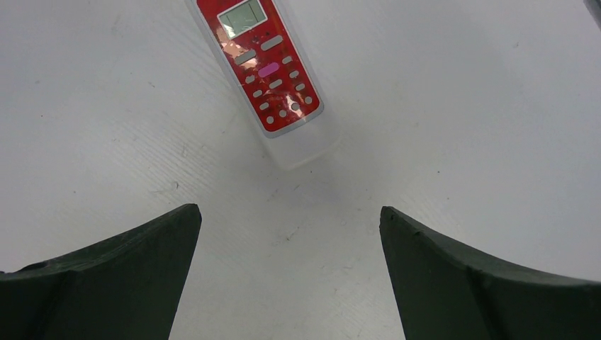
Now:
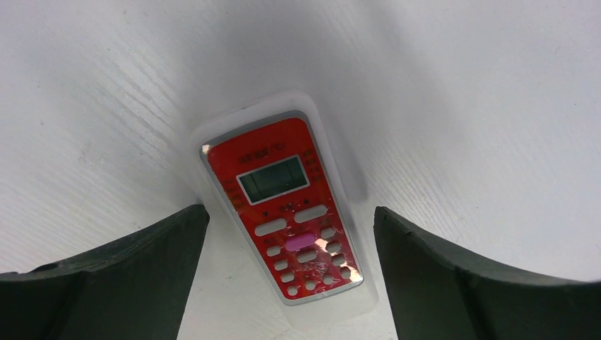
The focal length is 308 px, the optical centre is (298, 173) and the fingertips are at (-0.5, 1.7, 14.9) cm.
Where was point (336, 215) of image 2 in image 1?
[290, 44]
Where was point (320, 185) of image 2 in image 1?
[275, 19]
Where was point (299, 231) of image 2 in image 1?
[266, 59]
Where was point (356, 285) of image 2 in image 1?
[318, 112]
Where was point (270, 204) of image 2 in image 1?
[242, 37]
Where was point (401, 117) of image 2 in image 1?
out of view
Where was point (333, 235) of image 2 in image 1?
[291, 61]
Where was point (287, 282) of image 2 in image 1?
[264, 110]
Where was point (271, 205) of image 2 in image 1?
[243, 38]
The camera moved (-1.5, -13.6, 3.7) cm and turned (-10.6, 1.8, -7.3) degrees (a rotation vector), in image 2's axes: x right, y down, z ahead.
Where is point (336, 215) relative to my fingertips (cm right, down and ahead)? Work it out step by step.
Same point in image 1: (290, 44)
Lens distortion: small
Without the rotation = (290, 44) rotated by (10.6, -1.8, 7.3) degrees = (301, -30)
Disparity in y = -30 - 215 = -245 px
Pixels from centre = -30 - 173 = -203 px
Depth = (focal length * move down - pixels from centre * move ahead) / disparity = (308 * (-13.6) - (-203) * 3.7) / (-245) = (-4188.8 - (-751.1)) / (-245) = -3437.7 / (-245) = 14.0 cm
Right of the camera = (x - centre x) * depth / focal length = (336 - 298) * 14.0 / 308 = 1.7 cm
Down from the camera = (y - centre y) * depth / focal length = (215 - 173) * 14.0 / 308 = 1.9 cm
From the fingertips = (right, down, depth) - fingertips = (1.7, 1.9, 14.0) - (-0.5, 1.7, 14.9) = (2.2, 0.2, -0.9) cm
Between the fingers? maybe
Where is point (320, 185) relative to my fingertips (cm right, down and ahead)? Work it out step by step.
Same point in image 1: (275, 19)
Lens distortion: small
Without the rotation = (275, 19) rotated by (10.6, -1.8, 7.3) degrees = (288, -63)
Disparity in y = -63 - 185 = -248 px
Pixels from centre = -63 - 173 = -236 px
Depth = (focal length * move down - pixels from centre * move ahead) / disparity = (308 * (-13.6) - (-236) * 3.7) / (-248) = (-4188.8 - (-873.2)) / (-248) = -3315.6 / (-248) = 13.4 cm
Right of the camera = (x - centre x) * depth / focal length = (320 - 298) * 13.4 / 308 = 1.0 cm
Down from the camera = (y - centre y) * depth / focal length = (185 - 173) * 13.4 / 308 = 0.5 cm
From the fingertips = (right, down, depth) - fingertips = (1.0, 0.5, 13.4) - (-0.5, 1.7, 14.9) = (1.5, -1.2, -1.5) cm
Between the fingers? no
